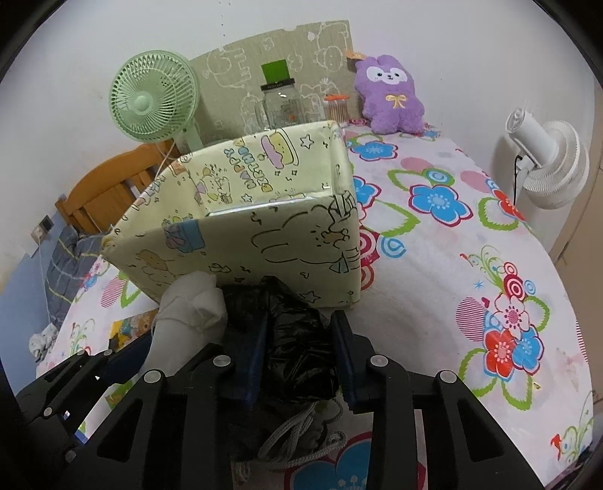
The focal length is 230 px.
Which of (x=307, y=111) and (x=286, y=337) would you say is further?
(x=307, y=111)

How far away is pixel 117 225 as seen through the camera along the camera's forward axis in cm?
15.8

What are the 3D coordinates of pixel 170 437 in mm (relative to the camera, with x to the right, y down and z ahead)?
(-44, 60, 52)

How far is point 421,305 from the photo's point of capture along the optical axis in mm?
160

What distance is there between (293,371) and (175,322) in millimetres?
74

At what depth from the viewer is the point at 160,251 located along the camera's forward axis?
13.0 centimetres

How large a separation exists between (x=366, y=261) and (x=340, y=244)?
9.2 centimetres

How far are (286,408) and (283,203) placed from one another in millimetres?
102

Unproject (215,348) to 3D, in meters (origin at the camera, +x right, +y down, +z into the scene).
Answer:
(-0.045, 0.049, 0.113)

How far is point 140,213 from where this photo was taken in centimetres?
18.3

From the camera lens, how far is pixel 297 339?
4.39 inches

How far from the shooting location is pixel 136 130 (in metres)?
0.345

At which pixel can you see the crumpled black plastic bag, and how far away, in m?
[298,339], 0.112 m

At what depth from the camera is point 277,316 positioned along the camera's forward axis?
0.120 metres

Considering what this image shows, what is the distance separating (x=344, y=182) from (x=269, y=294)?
0.071m

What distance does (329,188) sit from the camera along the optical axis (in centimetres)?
24.6

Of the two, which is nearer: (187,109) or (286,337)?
(286,337)

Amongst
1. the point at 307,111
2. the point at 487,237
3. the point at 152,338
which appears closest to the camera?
the point at 152,338
